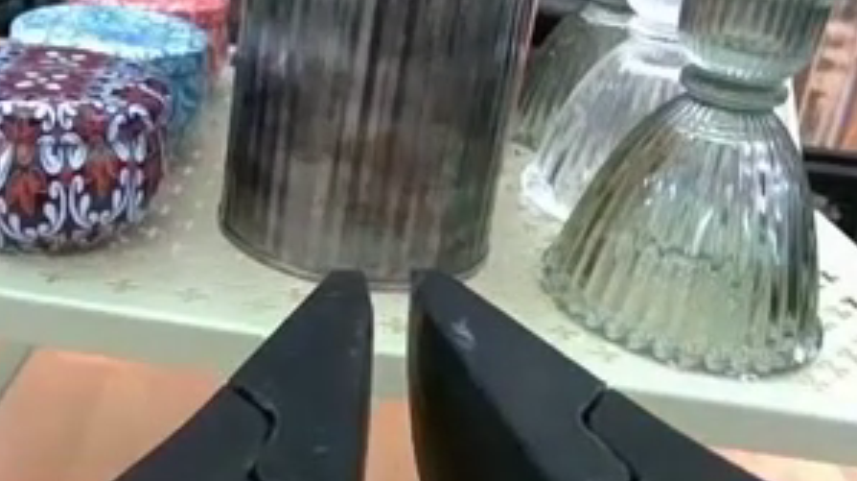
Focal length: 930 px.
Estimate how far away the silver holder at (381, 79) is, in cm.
22.7
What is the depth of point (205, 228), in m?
0.25
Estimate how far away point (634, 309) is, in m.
0.22
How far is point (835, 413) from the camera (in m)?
0.20
